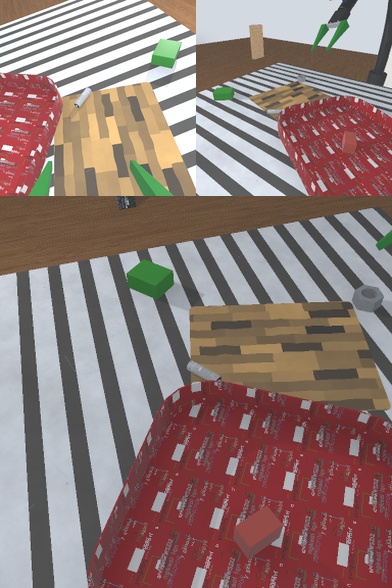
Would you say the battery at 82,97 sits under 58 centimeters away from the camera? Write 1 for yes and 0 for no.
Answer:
1
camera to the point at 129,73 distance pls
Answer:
46.2 centimeters
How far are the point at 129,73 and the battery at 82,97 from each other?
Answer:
12.9 centimeters
